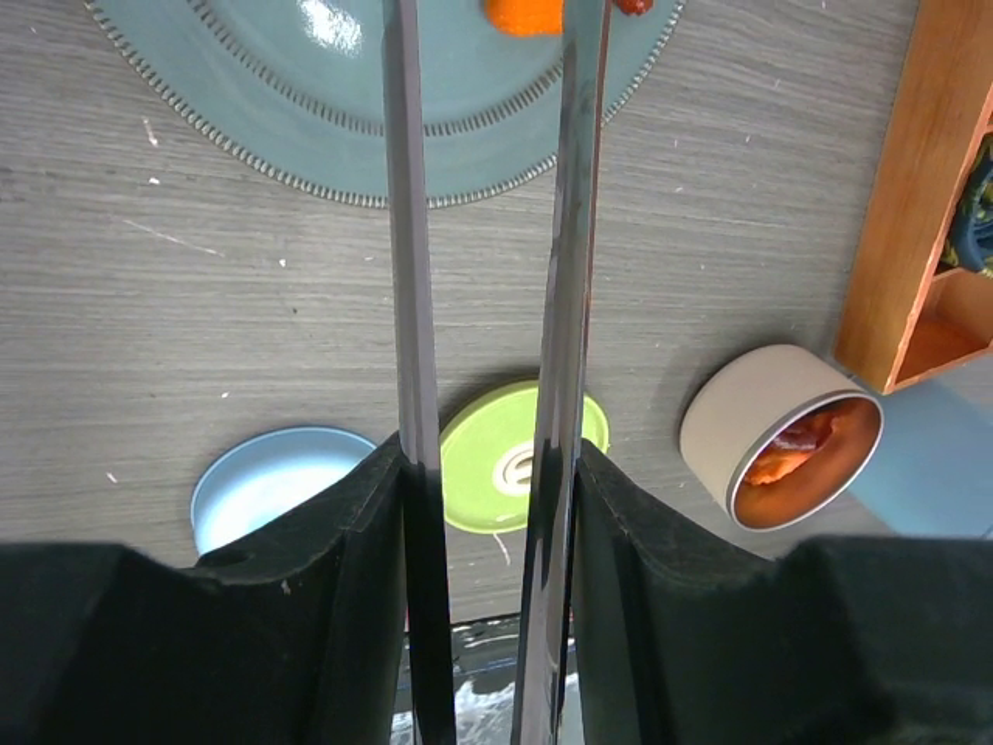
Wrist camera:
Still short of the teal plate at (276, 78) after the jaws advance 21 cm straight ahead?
No.

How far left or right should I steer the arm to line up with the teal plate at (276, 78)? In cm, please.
Left: 7.5 cm.

